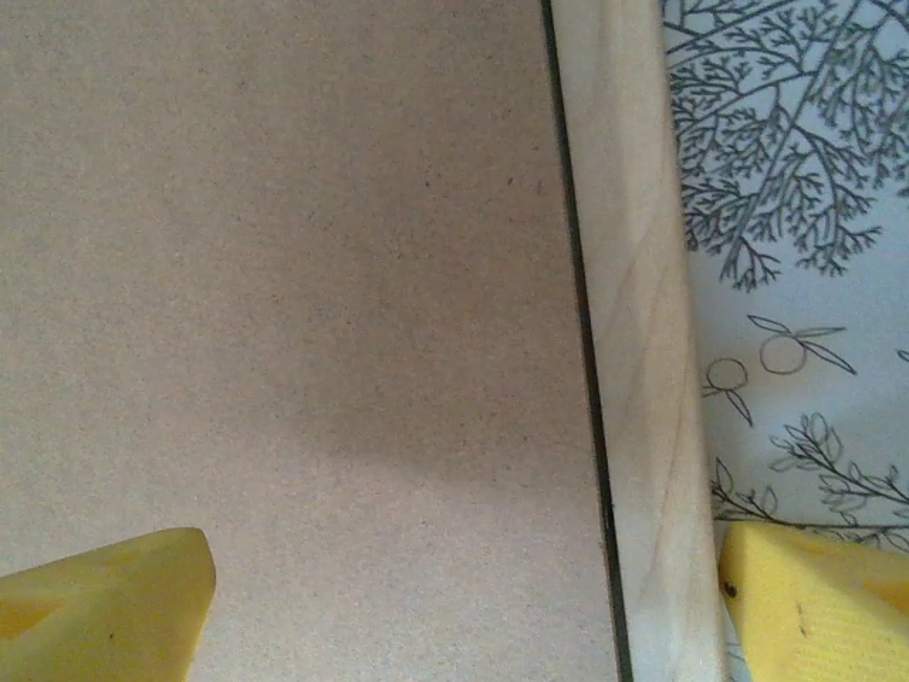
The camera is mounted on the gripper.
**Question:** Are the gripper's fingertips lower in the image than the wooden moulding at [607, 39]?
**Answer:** yes

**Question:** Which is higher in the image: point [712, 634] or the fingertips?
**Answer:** the fingertips

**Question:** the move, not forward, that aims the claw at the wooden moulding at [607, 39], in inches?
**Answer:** 0.9 right / 3.1 up

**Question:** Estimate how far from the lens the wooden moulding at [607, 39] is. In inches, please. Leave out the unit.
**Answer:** 3.5

